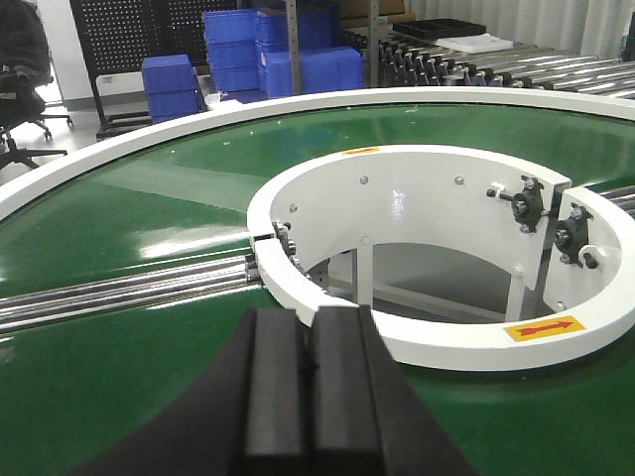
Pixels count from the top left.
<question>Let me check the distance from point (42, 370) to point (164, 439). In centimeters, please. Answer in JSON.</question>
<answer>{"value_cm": 60.7}</answer>
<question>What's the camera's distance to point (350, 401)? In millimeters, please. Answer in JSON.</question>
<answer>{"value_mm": 87}</answer>
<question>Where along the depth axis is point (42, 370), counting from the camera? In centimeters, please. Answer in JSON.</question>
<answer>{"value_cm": 58.6}</answer>
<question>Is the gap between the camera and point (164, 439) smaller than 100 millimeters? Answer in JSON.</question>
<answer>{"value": true}</answer>
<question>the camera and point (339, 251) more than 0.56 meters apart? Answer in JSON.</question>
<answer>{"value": true}</answer>
